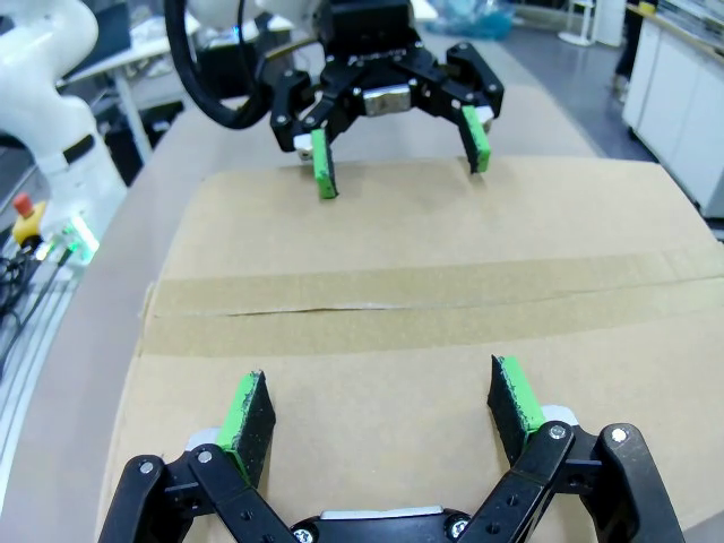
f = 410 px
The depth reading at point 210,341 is 17.5 centimetres.
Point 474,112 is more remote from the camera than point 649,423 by 10.5 centimetres.
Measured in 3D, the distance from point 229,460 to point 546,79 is 325.2 centimetres.
